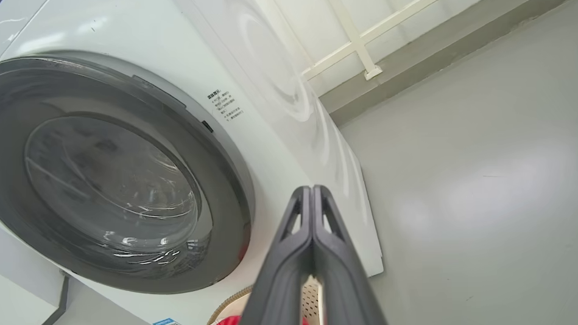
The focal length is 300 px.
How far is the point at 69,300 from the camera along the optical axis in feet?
5.228

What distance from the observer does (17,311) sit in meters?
1.363

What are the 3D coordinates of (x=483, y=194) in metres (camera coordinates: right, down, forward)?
(0.404, 0.066, 0.604)

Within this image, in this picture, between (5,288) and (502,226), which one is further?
(5,288)

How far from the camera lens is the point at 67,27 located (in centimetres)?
37.6

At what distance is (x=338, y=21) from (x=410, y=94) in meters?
0.398

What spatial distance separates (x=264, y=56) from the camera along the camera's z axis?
0.550 m

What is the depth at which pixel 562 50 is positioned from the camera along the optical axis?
0.764 m

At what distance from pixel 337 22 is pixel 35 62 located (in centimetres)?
103.1

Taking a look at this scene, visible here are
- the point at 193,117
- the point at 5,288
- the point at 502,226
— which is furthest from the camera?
the point at 5,288

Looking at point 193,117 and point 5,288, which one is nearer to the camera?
point 193,117

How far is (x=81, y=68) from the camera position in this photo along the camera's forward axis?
1.158 ft

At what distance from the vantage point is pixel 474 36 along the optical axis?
1.073m

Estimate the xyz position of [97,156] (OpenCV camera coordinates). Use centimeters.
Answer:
(-33.0, -1.2, 52.7)

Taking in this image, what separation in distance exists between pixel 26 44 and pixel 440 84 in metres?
1.092

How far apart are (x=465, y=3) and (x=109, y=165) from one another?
4.524ft

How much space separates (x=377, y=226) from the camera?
2.373ft

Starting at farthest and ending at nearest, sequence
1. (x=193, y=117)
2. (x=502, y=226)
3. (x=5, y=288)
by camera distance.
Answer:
(x=5, y=288), (x=502, y=226), (x=193, y=117)

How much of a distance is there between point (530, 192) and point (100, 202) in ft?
2.734

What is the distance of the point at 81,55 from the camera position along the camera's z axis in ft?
1.281

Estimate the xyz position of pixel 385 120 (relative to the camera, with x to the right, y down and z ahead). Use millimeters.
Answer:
(352, -156, 1073)

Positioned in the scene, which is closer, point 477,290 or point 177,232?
point 477,290

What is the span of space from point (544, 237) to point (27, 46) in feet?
2.692
